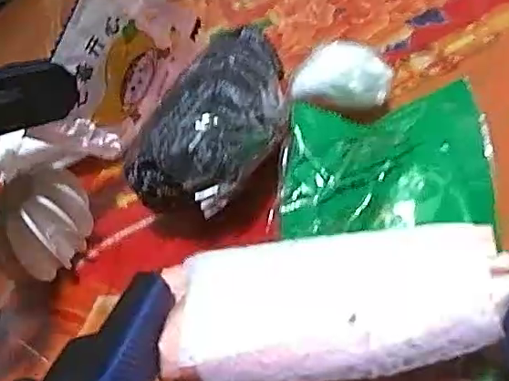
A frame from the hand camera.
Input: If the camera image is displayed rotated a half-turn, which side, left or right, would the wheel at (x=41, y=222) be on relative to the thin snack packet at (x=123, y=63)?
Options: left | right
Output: right
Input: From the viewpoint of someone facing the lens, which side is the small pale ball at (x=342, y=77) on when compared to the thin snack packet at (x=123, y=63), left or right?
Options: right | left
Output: left
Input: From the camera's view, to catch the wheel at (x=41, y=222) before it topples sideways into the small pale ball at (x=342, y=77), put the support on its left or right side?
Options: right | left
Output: right
